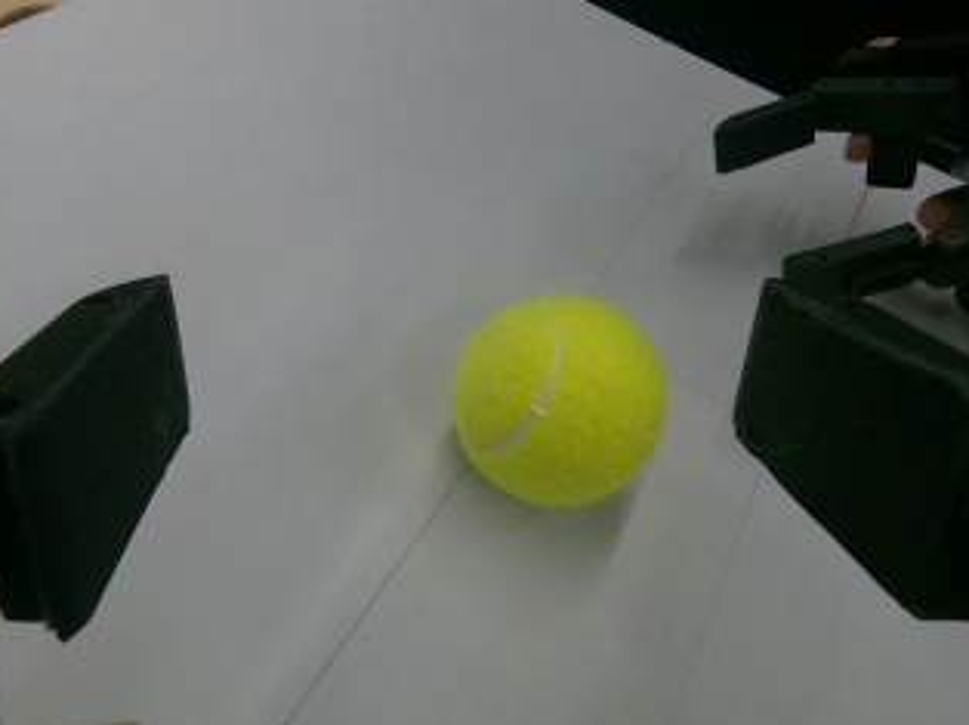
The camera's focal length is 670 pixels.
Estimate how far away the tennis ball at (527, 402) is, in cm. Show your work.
Actual size: about 6.2 cm
Edge pixels: (452, 402), (665, 402)
Apparent size = 665 - 452 = 213 px
Depth = focal length * actual size / apparent size = 670 * 6.2 / 213 = 19.5 cm
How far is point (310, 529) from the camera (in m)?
0.21
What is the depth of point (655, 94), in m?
0.40
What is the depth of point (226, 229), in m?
0.27
